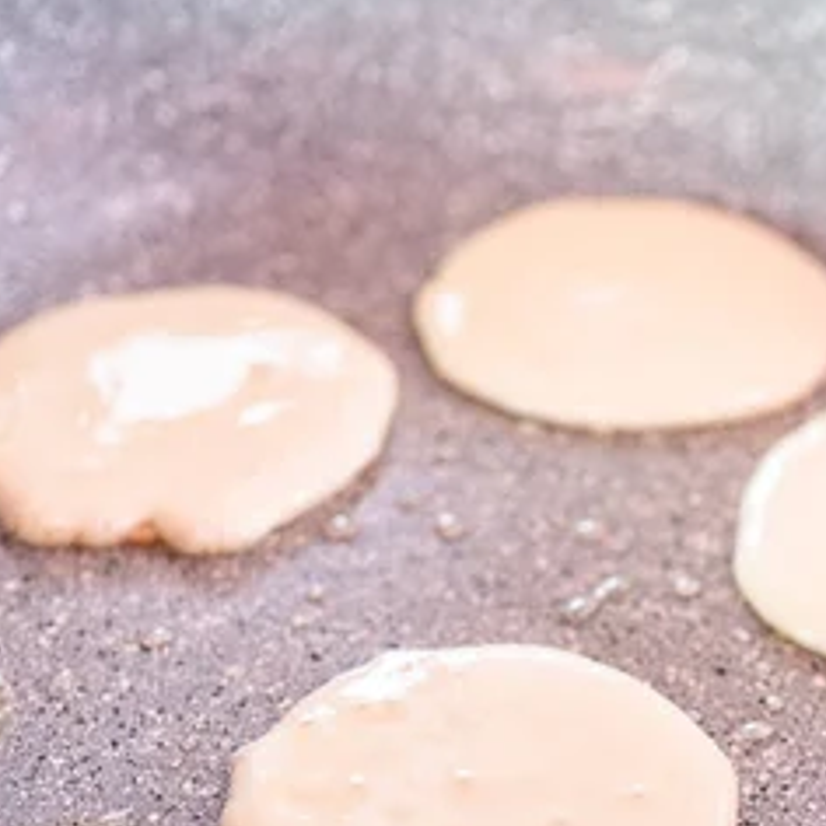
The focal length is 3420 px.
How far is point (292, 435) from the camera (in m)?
0.574
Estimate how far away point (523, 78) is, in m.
0.647
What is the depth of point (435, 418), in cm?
59.2
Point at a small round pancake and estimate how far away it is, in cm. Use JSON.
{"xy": [484, 813], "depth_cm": 49.1}
